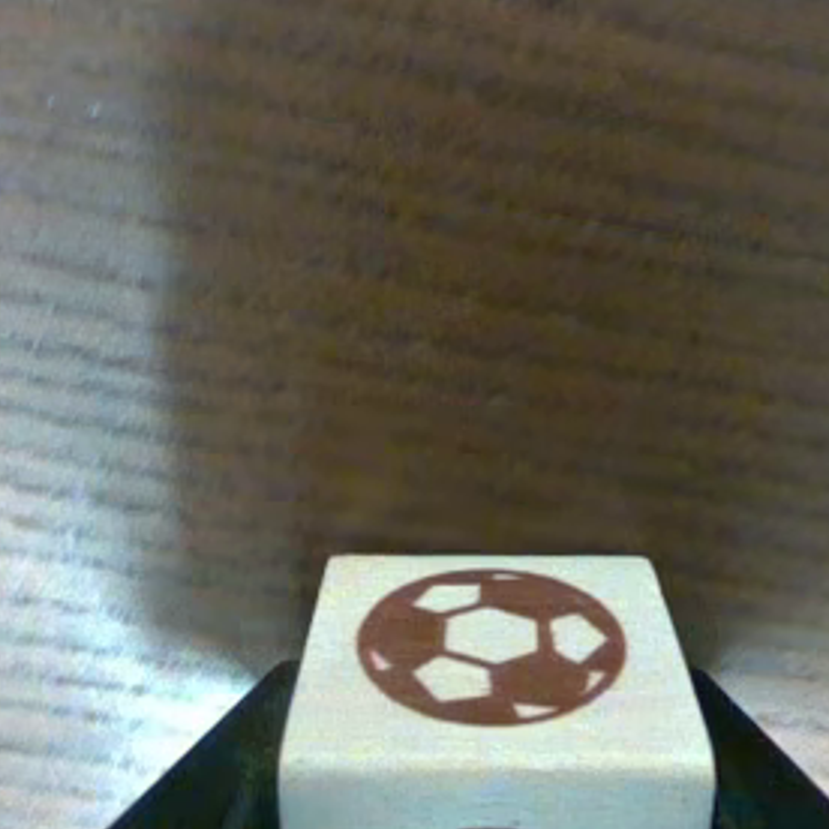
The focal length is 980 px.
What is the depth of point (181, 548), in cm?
9.2
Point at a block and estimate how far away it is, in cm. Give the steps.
Position in the image: (497, 758)
Edge pixels: (286, 732), (704, 732)
Span in pixels = 704 - 286 = 418 px
Actual span: about 3.1 cm
Distance from the camera = focal length * actual span / span in pixels = 980 * 3.1 / 418 = 7.3 cm
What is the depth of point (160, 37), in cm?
7.7
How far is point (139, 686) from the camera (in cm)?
9.7
